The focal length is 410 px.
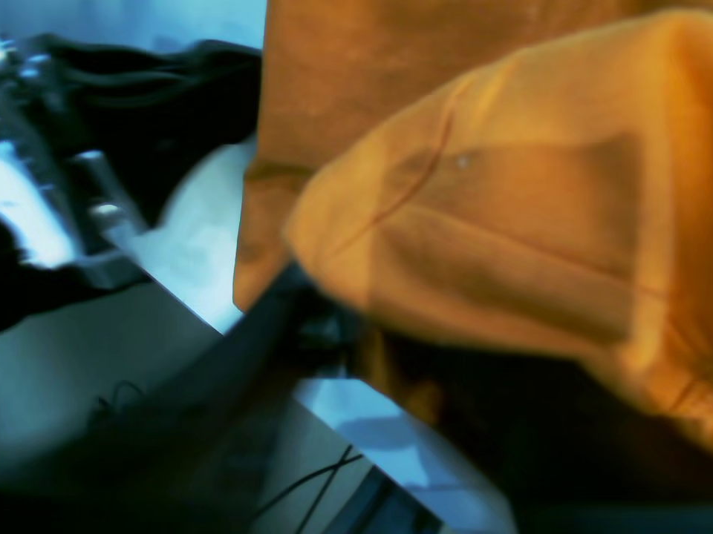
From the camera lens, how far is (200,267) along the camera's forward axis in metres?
0.27

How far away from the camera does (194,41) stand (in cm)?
22.0

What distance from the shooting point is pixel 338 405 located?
0.761 ft

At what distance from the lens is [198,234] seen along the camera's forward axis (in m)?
0.26

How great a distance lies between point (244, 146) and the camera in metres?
0.22

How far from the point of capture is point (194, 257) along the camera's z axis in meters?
0.27

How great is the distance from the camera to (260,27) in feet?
0.64

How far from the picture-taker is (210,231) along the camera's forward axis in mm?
254
